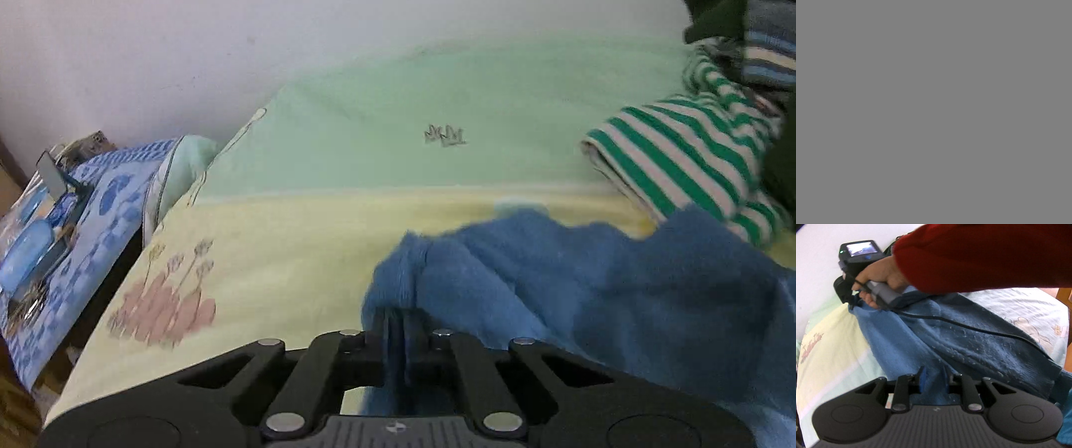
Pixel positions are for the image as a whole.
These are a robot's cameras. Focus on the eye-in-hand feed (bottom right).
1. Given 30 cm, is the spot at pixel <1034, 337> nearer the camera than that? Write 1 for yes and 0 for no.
1
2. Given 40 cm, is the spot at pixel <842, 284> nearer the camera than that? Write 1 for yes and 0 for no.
1
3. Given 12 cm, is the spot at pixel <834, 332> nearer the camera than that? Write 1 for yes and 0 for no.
0
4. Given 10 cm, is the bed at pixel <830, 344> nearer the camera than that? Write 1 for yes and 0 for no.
0
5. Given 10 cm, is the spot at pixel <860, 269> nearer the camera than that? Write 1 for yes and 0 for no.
0
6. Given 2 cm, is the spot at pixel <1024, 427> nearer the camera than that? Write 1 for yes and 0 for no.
0
